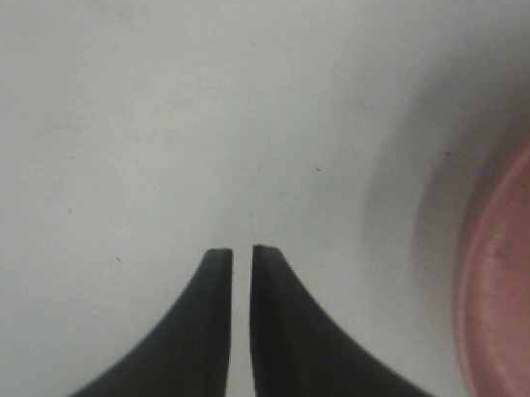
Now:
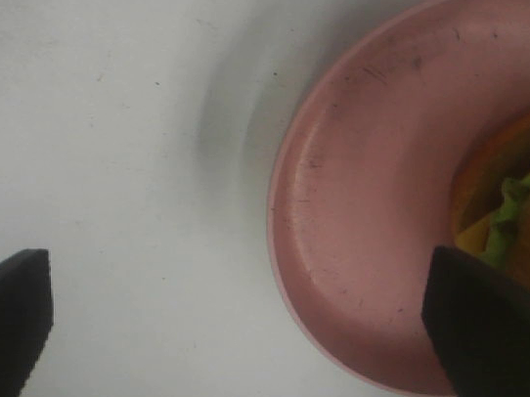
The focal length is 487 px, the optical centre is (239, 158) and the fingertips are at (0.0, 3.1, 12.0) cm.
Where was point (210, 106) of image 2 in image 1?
[376, 190]
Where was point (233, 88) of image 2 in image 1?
[400, 170]
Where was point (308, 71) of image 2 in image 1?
[488, 149]
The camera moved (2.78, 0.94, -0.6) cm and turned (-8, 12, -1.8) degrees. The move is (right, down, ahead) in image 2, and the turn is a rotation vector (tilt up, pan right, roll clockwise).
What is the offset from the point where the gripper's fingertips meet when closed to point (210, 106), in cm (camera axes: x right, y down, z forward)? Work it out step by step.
Match in image 1: (376, 190)
Lens distortion: small
Corrected for the turn = (376, 190) rotated by (8, -12, 1.8) degrees = (270, 124)
Disparity in x = 270 - 210 = 60 px
Pixels from centre = 270 - 239 = 31 px
Depth = (focal length * move right - pixels from centre * move ahead) / disparity = (487 * 2.78 - 31 * (-0.6)) / 60 = (1353.86 - (-18.6)) / 60 = 1372.46 / 60 = 22.9 cm
Right of the camera = (x - centre x) * depth / focal length = (210 - 239) * 22.9 / 487 = -1.4 cm
Down from the camera = (y - centre y) * depth / focal length = (106 - 158) * 22.9 / 487 = -2.4 cm
From the fingertips = (right, down, depth) - fingertips = (-1.4, -2.4, 22.9) - (0.0, 3.1, 12.0) = (-1.4, -5.5, 10.9) cm
Would closing now pinch that exact spot? no
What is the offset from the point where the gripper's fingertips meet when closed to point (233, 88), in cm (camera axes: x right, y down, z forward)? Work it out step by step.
Match in image 1: (400, 170)
Lens distortion: small
Corrected for the turn = (400, 170) rotated by (8, -12, 1.8) degrees = (294, 106)
Disparity in x = 294 - 233 = 61 px
Pixels from centre = 294 - 239 = 55 px
Depth = (focal length * move right - pixels from centre * move ahead) / disparity = (487 * 2.78 - 55 * (-0.6)) / 61 = (1353.86 - (-33)) / 61 = 1386.86 / 61 = 22.7 cm
Right of the camera = (x - centre x) * depth / focal length = (233 - 239) * 22.7 / 487 = -0.3 cm
Down from the camera = (y - centre y) * depth / focal length = (88 - 158) * 22.7 / 487 = -3.3 cm
From the fingertips = (right, down, depth) - fingertips = (-0.3, -3.3, 22.7) - (0.0, 3.1, 12.0) = (-0.3, -6.4, 10.7) cm
Would closing now pinch that exact spot? no
